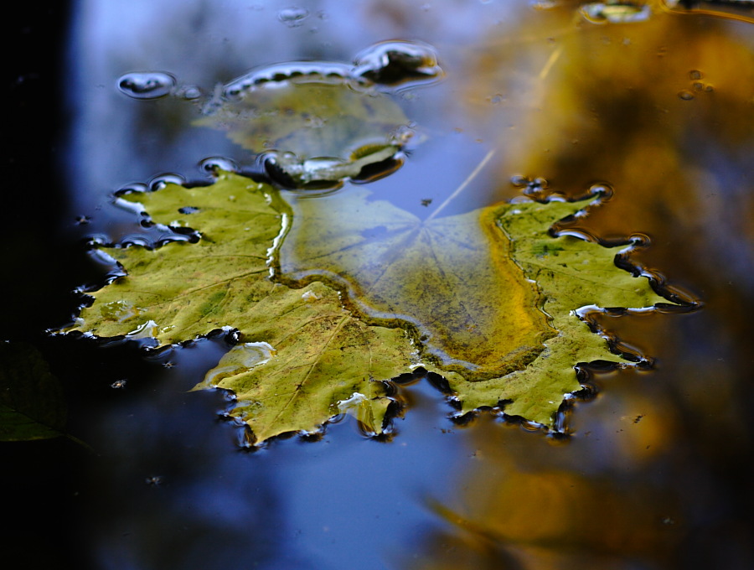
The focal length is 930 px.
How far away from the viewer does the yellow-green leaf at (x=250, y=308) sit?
Looks like 22.6 cm.
